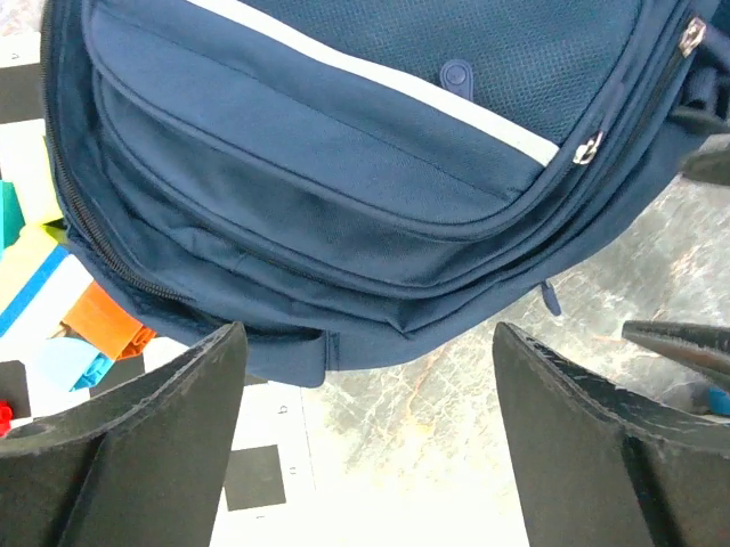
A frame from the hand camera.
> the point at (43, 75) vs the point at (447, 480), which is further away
The point at (447, 480)
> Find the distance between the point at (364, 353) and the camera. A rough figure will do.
25 cm
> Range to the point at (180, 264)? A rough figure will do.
24 cm
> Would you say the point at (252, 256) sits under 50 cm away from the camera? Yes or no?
Yes
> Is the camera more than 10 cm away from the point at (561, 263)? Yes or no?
Yes
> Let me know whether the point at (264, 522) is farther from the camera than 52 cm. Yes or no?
No
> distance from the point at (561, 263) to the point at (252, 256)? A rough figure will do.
14 cm
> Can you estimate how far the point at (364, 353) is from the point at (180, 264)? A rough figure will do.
10 cm
